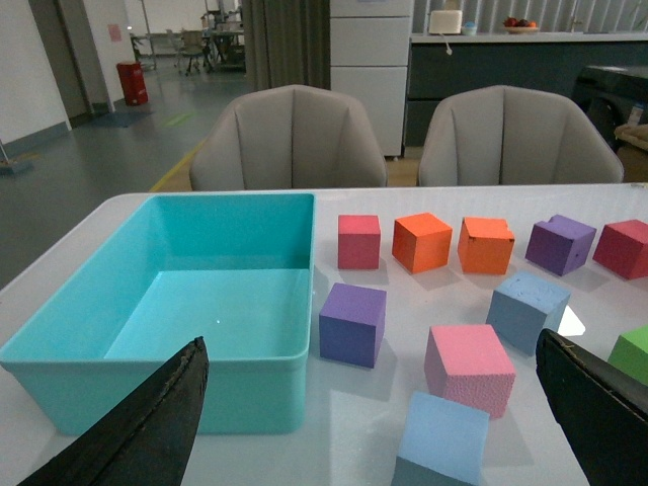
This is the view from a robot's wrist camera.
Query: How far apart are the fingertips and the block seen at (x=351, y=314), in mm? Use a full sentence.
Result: The block seen at (x=351, y=314) sits 304 mm from the gripper's fingertips.
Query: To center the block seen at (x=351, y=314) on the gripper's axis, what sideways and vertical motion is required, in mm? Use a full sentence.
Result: The sideways and vertical offset from the gripper's axis to the block seen at (x=351, y=314) is 19 mm right and 188 mm down.
